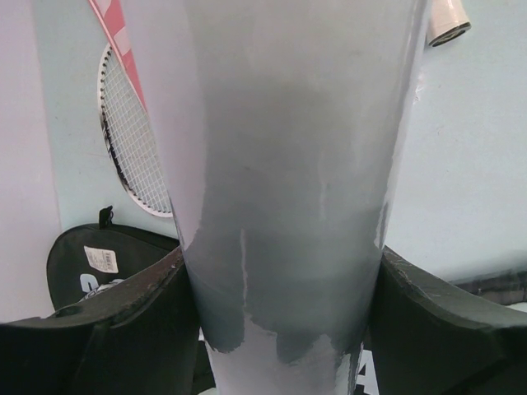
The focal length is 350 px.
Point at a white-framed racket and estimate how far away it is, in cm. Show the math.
Location: (128, 136)
Edges: (103, 50), (150, 212)
Span in pixels = sqrt((150 - 103)^2 + (212 - 50)^2) = 169 px
Actual span ≈ 21.9 cm
Depth = focal length * actual span / span in pixels = 350 * 21.9 / 169 = 45.4 cm
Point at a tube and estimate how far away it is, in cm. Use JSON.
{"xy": [278, 77], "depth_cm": 5.7}
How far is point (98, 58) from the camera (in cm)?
47.0
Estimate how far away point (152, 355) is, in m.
0.084
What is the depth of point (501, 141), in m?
0.271
